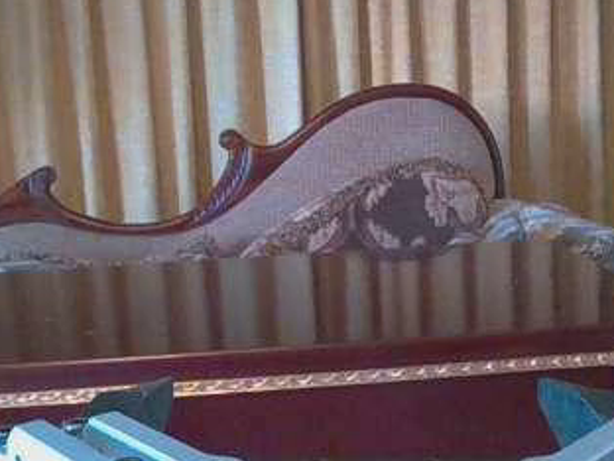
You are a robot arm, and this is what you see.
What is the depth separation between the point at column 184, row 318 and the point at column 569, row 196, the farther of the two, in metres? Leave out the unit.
2.12

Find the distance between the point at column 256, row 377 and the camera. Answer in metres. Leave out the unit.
0.72

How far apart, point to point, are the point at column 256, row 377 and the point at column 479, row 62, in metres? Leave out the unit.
2.38

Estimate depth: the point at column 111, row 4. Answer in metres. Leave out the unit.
2.74

